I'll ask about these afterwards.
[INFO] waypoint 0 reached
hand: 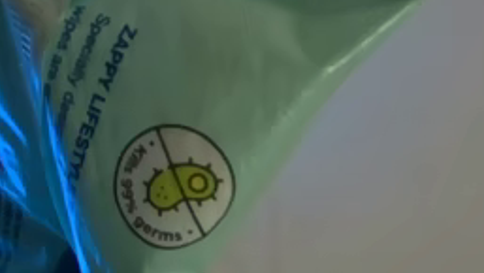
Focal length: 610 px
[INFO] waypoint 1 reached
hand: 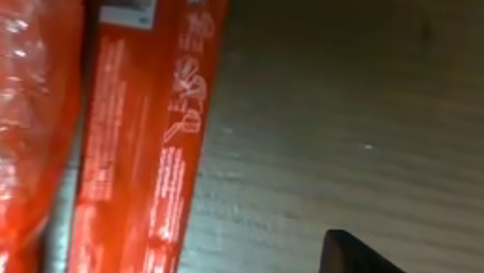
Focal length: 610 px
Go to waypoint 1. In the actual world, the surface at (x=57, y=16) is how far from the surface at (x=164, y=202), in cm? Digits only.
5.4
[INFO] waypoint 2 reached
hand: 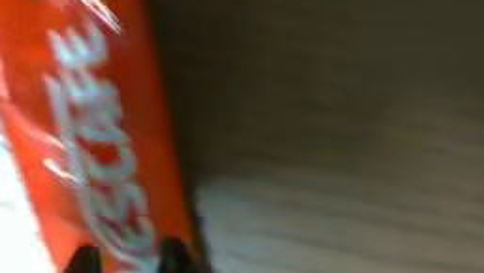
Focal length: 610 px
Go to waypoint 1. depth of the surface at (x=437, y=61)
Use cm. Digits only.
16.0
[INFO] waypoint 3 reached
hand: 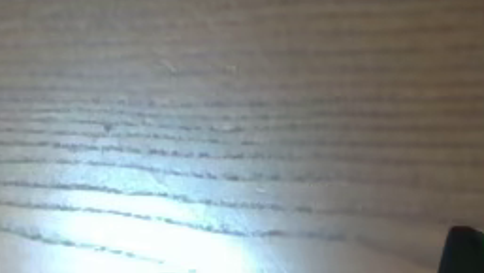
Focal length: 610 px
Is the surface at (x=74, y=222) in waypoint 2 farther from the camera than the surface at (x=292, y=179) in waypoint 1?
no
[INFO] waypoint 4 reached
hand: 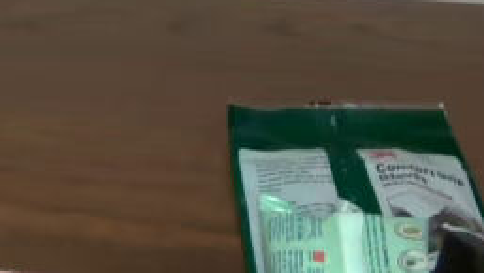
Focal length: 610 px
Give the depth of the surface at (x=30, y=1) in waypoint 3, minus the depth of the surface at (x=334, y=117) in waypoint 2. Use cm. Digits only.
8.4
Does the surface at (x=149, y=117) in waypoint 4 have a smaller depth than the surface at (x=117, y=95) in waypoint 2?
no
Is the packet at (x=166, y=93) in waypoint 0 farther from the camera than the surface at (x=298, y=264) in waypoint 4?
no
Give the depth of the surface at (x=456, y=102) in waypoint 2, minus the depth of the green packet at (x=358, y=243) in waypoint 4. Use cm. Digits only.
-18.3
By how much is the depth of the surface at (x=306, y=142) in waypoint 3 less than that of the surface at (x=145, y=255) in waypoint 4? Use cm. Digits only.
11.2
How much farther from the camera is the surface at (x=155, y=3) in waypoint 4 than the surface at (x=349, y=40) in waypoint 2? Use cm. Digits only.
45.4
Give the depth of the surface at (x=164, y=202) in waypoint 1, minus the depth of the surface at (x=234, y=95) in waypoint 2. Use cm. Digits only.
3.9
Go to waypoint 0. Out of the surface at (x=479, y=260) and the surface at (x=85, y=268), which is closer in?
surface at (x=85, y=268)
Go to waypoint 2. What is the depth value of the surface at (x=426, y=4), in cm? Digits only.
11.1
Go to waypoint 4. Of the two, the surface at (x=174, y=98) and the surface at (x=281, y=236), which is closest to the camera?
surface at (x=281, y=236)
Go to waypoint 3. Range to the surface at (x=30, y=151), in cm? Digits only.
21.4
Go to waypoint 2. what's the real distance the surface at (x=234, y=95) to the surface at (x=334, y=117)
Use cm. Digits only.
1.8
